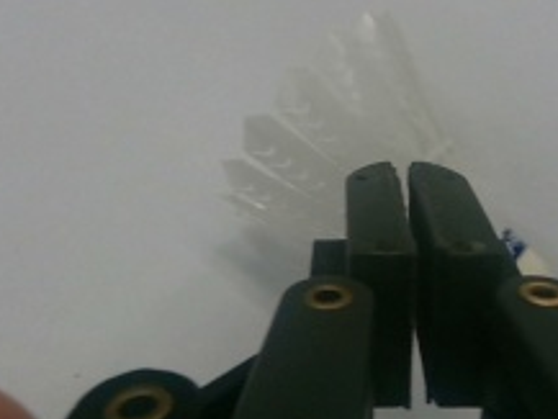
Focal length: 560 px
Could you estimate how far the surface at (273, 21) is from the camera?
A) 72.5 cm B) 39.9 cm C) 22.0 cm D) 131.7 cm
C) 22.0 cm
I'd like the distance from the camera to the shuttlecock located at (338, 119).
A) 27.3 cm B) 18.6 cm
B) 18.6 cm
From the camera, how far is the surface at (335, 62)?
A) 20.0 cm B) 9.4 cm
A) 20.0 cm
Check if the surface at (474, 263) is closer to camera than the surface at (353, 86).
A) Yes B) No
A) Yes
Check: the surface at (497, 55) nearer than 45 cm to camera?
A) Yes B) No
A) Yes
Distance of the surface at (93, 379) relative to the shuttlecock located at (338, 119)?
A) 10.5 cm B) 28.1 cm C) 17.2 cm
A) 10.5 cm
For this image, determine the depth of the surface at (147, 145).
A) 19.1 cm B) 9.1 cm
A) 19.1 cm
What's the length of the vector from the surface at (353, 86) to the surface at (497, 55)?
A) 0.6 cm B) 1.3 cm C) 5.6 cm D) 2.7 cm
C) 5.6 cm
